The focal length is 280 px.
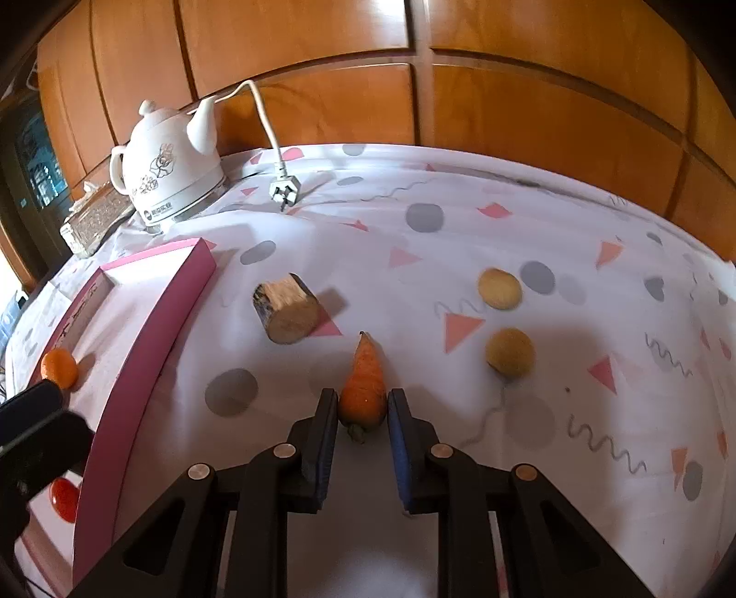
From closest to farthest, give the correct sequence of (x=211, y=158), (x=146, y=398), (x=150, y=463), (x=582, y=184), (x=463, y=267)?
1. (x=150, y=463)
2. (x=146, y=398)
3. (x=463, y=267)
4. (x=582, y=184)
5. (x=211, y=158)

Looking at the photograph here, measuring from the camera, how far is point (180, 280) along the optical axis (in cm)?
17.1

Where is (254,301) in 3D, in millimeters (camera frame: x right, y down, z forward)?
(-60, -11, 151)

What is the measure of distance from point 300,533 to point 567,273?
0.244m

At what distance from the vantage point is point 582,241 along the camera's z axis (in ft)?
0.561

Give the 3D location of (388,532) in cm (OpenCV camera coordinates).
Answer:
(1.1, 8.7, 9.3)

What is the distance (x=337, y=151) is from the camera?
0.310 meters

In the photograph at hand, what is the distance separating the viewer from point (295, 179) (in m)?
0.274

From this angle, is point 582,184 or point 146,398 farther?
point 582,184

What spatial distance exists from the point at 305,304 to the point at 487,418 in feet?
0.362

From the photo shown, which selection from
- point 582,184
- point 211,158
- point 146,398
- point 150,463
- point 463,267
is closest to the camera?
point 150,463

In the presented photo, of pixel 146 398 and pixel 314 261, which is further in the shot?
pixel 314 261

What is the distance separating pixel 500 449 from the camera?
112 mm

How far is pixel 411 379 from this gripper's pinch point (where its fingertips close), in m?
0.028

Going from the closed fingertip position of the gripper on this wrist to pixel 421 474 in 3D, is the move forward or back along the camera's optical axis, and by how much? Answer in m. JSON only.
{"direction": "back", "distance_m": 0.058}

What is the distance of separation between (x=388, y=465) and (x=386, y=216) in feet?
0.610

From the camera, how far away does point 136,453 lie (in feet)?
0.370

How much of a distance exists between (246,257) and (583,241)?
0.278 m

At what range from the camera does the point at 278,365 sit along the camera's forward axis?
0.494 ft

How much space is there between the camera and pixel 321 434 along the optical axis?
8.9cm

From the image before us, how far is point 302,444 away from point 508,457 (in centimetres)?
9.5

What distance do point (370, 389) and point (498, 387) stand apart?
0.070m

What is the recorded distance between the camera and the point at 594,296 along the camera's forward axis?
164 millimetres

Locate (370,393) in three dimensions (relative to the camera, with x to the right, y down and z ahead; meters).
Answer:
(0.004, 0.030, 0.117)

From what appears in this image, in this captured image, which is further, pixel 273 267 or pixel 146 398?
pixel 273 267

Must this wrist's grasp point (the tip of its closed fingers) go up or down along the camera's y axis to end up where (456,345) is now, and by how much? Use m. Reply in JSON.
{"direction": "up", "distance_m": 0.023}

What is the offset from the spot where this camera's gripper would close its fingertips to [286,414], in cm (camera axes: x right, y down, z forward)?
(-3.8, 0.9, 0.2)
